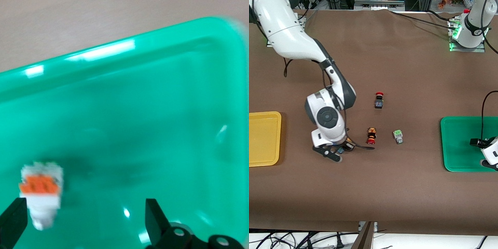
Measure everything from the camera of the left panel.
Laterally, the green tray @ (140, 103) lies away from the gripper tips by 51 mm right.
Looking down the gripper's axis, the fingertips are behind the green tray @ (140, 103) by 46 mm.
